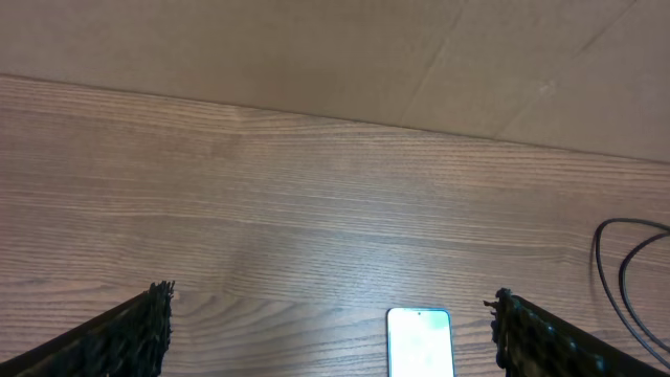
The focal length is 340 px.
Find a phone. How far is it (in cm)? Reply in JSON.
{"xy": [420, 326], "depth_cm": 39.7}
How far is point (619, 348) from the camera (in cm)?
42.2
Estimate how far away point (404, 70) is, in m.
0.396
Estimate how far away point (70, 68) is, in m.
0.435
